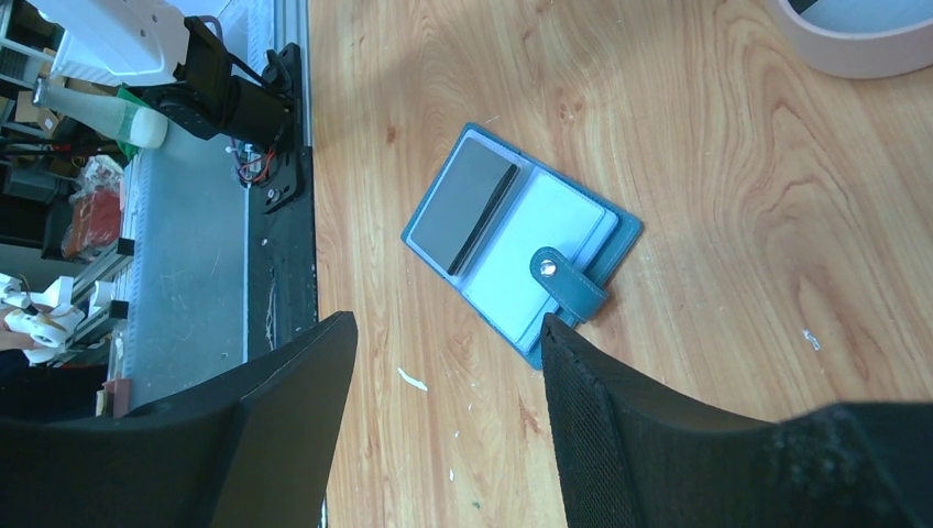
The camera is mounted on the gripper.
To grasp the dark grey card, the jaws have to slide right.
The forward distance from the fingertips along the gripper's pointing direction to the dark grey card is 6.6 inches.
